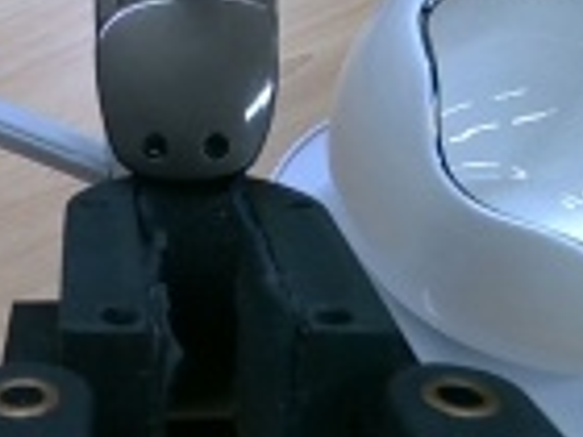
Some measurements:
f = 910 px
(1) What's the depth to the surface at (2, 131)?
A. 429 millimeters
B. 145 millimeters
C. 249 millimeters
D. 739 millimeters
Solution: B
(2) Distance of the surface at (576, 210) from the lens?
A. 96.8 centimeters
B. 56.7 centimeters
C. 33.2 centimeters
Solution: C
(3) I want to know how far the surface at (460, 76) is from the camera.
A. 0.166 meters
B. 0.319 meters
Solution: B
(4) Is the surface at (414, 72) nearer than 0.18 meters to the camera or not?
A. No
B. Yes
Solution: A
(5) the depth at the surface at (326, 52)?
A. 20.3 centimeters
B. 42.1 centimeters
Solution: B
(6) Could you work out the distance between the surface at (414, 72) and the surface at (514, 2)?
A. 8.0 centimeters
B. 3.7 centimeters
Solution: A
